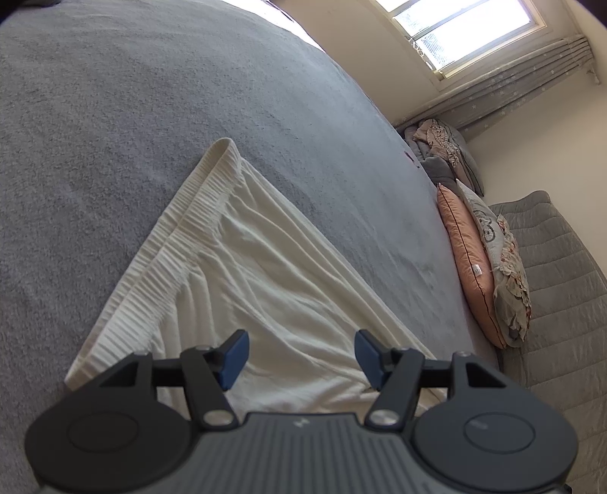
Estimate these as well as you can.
[request] how far between the grey bed cover at (114, 95) and the ribbed waistband at (178, 236)
[centimeters]
[reply] 15.3
[request] The ribbed waistband at (178, 236) — depth? [centimeters]
[reply] 18.0
[request] Estimate how far the spot at (247, 387) lies from the spot at (411, 154) in the physical scene. [centimeters]
[reply] 135.9
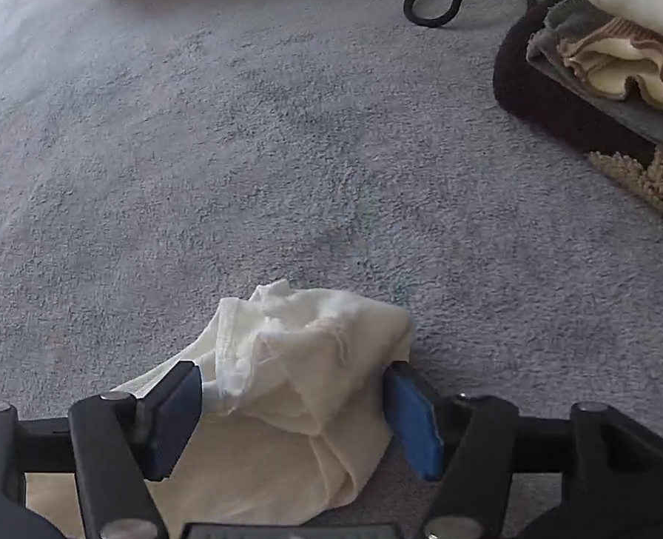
[request] how far between the white garment at (307, 366) and the spot at (218, 137)
[centimeters]
[reply] 18.7
[request] The spot at (218, 137) — depth? [centimeters]
[reply] 27.9
[request] Estimate how far the spot at (365, 124) lies from the spot at (231, 386) in the physical scene. [centimeters]
[reply] 16.9
